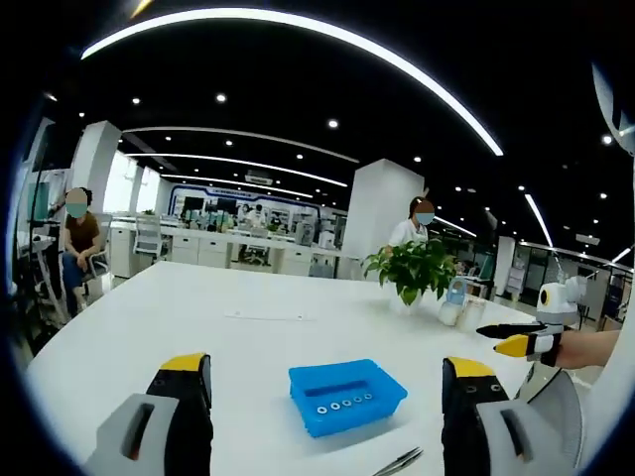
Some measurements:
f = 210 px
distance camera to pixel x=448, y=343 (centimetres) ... 57
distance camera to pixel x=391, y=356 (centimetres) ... 48
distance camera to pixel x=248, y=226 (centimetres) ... 475
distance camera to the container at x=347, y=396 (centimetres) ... 31
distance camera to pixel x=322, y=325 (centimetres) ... 61
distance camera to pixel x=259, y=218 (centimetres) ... 509
